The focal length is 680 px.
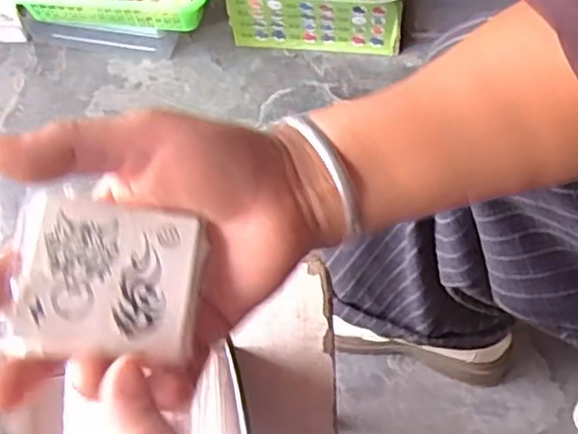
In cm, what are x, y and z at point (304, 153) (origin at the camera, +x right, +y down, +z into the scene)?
(0.7, -2.6, 28.1)

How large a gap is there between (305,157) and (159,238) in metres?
0.068

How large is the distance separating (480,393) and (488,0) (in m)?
0.532

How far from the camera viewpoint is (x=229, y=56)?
40.26 inches

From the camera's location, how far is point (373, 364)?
0.786 metres

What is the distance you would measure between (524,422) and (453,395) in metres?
0.080

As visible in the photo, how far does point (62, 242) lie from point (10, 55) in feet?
2.829

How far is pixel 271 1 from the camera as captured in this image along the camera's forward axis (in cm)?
91.6

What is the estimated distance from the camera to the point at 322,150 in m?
0.284

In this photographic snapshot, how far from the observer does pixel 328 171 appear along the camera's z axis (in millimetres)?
283

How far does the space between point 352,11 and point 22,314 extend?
76.1cm

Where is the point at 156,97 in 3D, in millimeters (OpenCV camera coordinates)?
(-190, -173, 985)

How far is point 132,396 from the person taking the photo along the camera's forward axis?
0.655 ft

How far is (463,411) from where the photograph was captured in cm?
76.7

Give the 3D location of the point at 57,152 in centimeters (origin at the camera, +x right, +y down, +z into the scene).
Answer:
(-8.1, -2.3, 24.2)

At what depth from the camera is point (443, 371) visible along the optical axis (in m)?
0.757

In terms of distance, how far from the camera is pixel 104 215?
0.260 m
